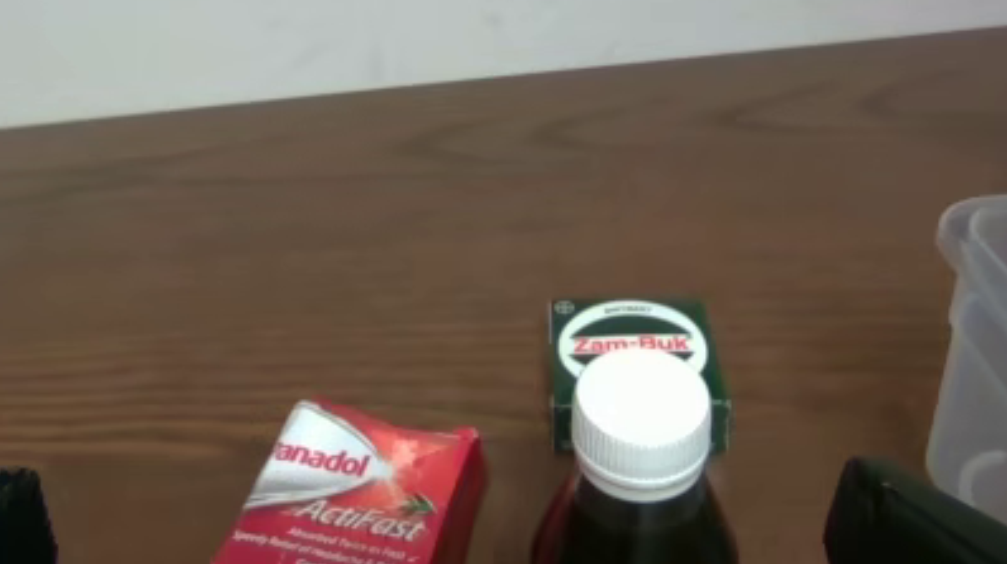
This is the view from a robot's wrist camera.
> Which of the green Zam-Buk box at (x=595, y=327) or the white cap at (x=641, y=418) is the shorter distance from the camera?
The white cap
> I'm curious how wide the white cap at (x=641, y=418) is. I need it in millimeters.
29mm
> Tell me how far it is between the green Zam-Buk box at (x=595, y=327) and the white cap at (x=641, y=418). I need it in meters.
0.153m
